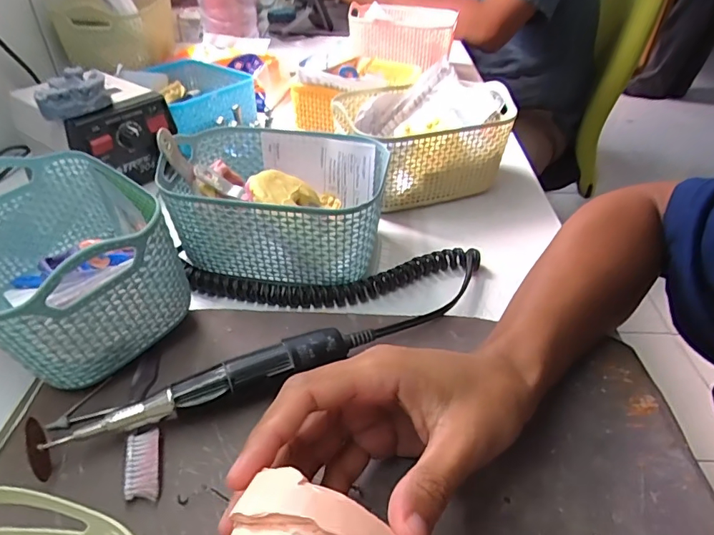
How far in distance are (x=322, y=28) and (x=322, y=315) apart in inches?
31.52

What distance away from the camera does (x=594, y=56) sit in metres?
1.135

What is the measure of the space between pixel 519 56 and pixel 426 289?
88.9cm

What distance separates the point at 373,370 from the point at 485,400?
5.3 centimetres

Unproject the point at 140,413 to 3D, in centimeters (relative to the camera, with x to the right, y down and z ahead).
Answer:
(-12.1, 8.1, 26.8)

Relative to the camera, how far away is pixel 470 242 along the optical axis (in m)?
0.437

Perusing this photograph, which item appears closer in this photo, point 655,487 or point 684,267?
point 655,487

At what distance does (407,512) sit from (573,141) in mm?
1180

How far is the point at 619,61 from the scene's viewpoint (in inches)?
40.62

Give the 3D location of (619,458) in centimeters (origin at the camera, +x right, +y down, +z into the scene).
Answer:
(14.9, 10.8, 27.1)

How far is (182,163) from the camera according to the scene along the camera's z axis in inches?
14.79

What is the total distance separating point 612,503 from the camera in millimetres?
251

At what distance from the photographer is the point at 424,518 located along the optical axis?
0.178 metres

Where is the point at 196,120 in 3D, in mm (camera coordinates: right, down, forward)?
(-178, -163, 530)

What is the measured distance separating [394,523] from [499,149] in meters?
0.371

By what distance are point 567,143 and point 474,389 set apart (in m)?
1.102

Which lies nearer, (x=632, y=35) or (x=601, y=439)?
(x=601, y=439)

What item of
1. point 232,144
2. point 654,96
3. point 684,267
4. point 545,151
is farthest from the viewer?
point 654,96

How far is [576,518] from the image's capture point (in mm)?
245

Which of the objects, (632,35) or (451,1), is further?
(632,35)

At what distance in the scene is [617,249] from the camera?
335mm

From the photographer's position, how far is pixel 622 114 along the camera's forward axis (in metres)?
2.251

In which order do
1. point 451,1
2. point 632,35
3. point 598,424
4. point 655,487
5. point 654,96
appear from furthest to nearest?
point 654,96
point 632,35
point 451,1
point 598,424
point 655,487
